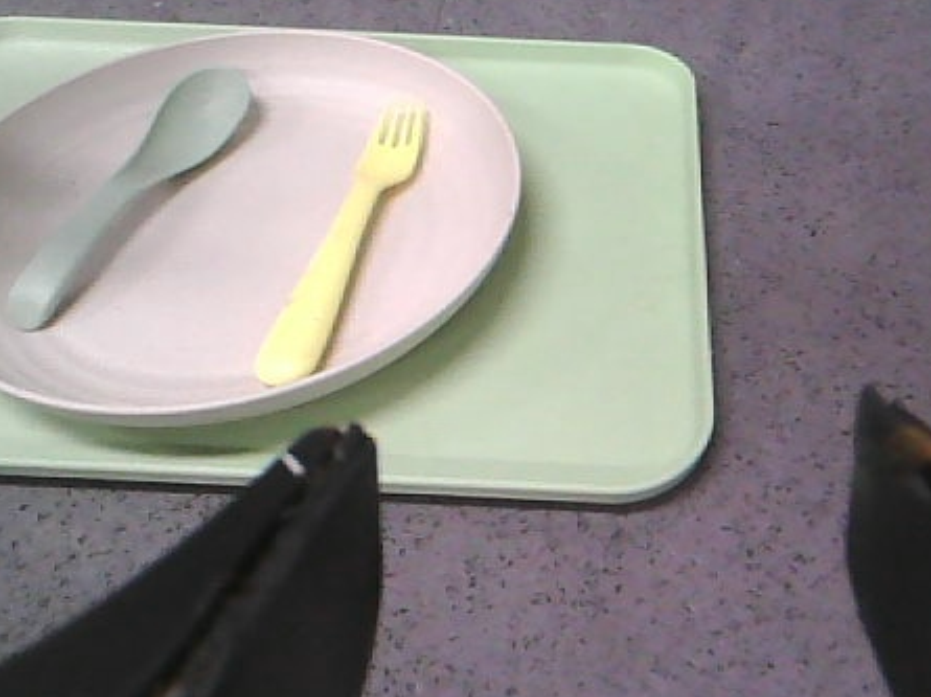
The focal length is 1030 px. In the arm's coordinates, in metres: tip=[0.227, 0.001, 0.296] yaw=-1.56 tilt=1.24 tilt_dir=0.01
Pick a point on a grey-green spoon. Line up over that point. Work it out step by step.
Grey-green spoon: at (206, 105)
Spot straight below the gripper: below the image
Gap right in the image ≈ -0.182 m
Gap up in the image ≈ 0.329 m
Image right, in the arm's axes = (cos(yaw), sin(yaw)) = (cos(-1.56), sin(-1.56)) = (0.011, -1.000)
Image up, in the arm's axes = (-sin(yaw), cos(yaw)) = (1.000, 0.011)
Move = gap right · image right + gap up · image up = -0.182 · (0.011, -1.000) + 0.329 · (1.000, 0.011) = (0.327, 0.186) m
New position = tip + move = (0.227, 0.001) + (0.327, 0.186) = (0.554, 0.187) m
Distance to move = √(0.327² + 0.186²) = 0.376 m
Lined up to begin with (within 0.02 m)? 0.376 ≥ 0.02, so no
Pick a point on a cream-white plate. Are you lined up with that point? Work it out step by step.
Cream-white plate: at (155, 346)
Spot straight below the gripper: below the image
Gap right in the image ≈ -0.165 m
Gap up in the image ≈ 0.191 m
Image right, in the arm's axes = (cos(yaw), sin(yaw)) = (cos(-1.56), sin(-1.56)) = (0.011, -1.000)
Image up, in the arm's axes = (-sin(yaw), cos(yaw)) = (1.000, 0.011)
Move = gap right · image right + gap up · image up = -0.165 · (0.011, -1.000) + 0.191 · (1.000, 0.011) = (0.189, 0.167) m
New position = tip + move = (0.227, 0.001) + (0.189, 0.167) = (0.416, 0.168) m
Distance to move = √(0.189² + 0.167²) = 0.252 m
Lined up (within 0.02 m)? 0.252 ≥ 0.02, so no
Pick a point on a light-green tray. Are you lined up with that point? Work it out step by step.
Light-green tray: at (563, 388)
Spot straight below the gripper: below the image
Gap right in the image ≈ -0.016 m
Gap up in the image ≈ 0.172 m
Image right, in the arm's axes = (cos(yaw), sin(yaw)) = (cos(-1.56), sin(-1.56)) = (0.011, -1.000)
Image up, in the arm's axes = (-sin(yaw), cos(yaw)) = (1.000, 0.011)
Move = gap right · image right + gap up · image up = -0.016 · (0.011, -1.000) + 0.172 · (1.000, 0.011) = (0.172, 0.018) m
New position = tip + move = (0.227, 0.001) + (0.172, 0.018) = (0.399, 0.019) m
Distance to move = √(0.172² + 0.018²) = 0.173 m
Lined up (within 0.02 m)? 0.173 ≥ 0.02, so no
